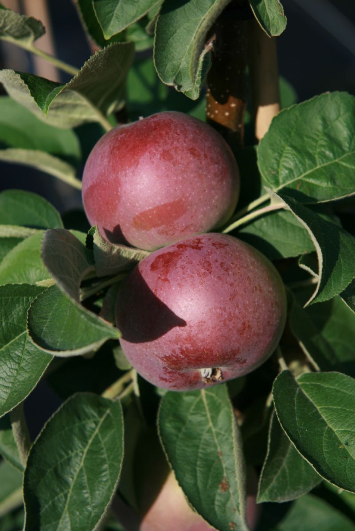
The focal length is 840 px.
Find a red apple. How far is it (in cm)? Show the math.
Location: (200, 313)
Edges: (122, 344), (280, 279)
Span in the image = √((280 − 122)² + (344 − 279)²) = 171 px
Real span ≈ 7.5 cm
Distance = focal length × real span ÷ span in the image = 840 × 7.5 ÷ 171 = 36.8 cm
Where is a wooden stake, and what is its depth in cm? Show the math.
Location: (262, 77)
Edges: (254, 19), (261, 138)
Span in the image = √((261 − 254)² + (138 − 19)²) = 119 px
Real span ≈ 6.0 cm
Distance = focal length × real span ÷ span in the image = 840 × 6.0 ÷ 119 = 42.4 cm
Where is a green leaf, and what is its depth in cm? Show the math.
Location: (66, 325)
Edges: (29, 312), (117, 339)
Span in the image = √((117 − 29)² + (339 − 312)²) = 92 px
Real span ≈ 3.7 cm
Distance = focal length × real span ÷ span in the image = 840 × 3.7 ÷ 92 = 33.8 cm
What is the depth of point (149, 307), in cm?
37.1
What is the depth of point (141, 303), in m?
0.373
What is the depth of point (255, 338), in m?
0.372
